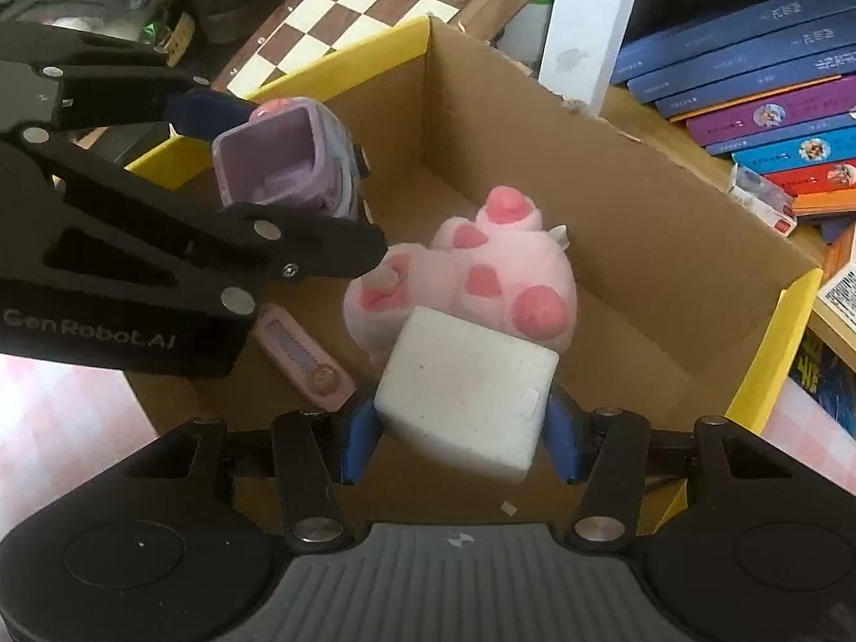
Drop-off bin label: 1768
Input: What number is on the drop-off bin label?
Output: The drop-off bin label is 1768.
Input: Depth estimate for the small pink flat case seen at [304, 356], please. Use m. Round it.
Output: Around 0.23m.
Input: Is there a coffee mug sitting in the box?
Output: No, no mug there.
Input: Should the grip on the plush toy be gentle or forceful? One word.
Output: Gentle
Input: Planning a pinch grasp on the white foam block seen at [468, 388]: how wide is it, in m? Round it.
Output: I'd put it at 0.05m.
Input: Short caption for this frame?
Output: Grippers holding items over a cardboard box
